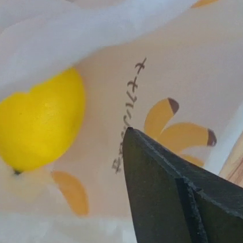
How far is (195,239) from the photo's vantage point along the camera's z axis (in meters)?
0.088

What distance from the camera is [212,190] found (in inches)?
3.67

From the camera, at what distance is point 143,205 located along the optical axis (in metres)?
0.127

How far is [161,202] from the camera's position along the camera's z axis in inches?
4.33

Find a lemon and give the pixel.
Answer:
(38, 117)

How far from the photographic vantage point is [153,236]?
0.387 ft

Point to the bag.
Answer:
[11,10]

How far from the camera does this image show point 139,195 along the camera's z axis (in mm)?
131

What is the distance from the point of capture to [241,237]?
7.1 cm
